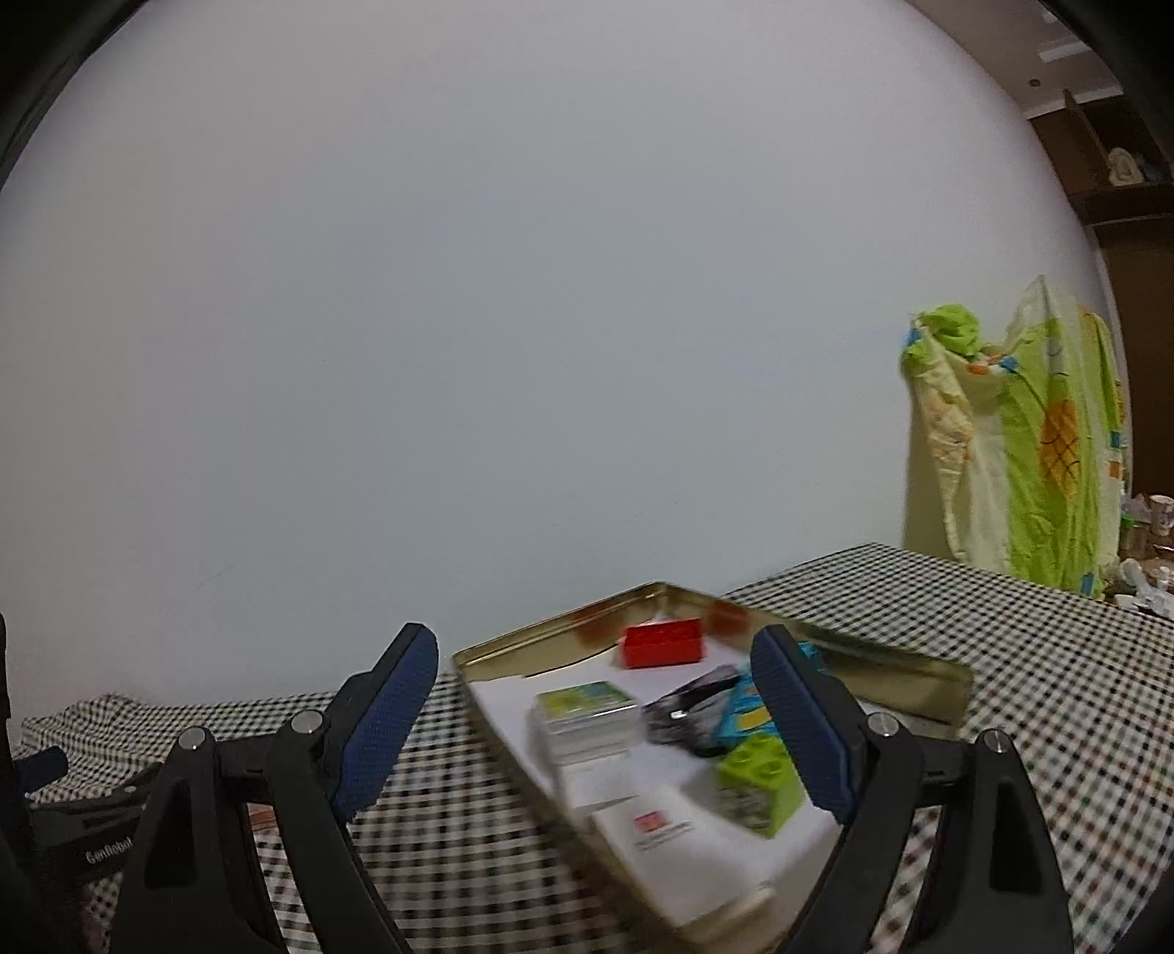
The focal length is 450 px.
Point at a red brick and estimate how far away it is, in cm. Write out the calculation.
Position in the image: (662, 643)
Endpoints: (620, 647), (702, 639)
Span in pixels = sqrt((702 - 620)**2 + (647 - 639)**2) = 82 px
Real span ~ 6.1 cm
Distance from the camera = focal length * real span / span in pixels = 450 * 6.1 / 82 = 33.5 cm
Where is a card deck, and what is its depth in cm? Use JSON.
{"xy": [588, 716], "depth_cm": 21.7}
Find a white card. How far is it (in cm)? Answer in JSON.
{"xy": [672, 837], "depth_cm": 13.3}
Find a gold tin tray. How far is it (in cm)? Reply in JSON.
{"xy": [892, 666], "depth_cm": 19.1}
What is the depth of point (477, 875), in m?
0.15
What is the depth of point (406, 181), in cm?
31.1
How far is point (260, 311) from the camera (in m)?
0.30
